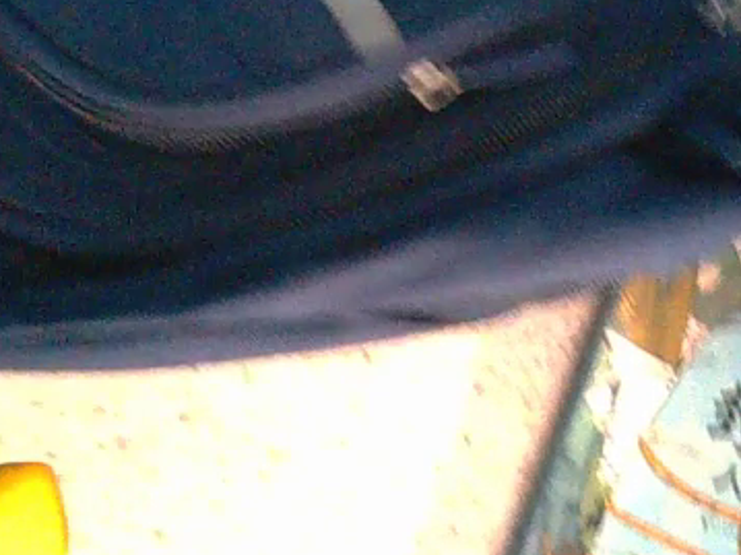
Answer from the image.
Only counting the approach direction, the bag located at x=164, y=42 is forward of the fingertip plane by 0.087 meters.
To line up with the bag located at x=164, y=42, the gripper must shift left.
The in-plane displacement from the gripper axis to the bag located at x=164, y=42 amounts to 0.047 meters left and 0.032 meters up.
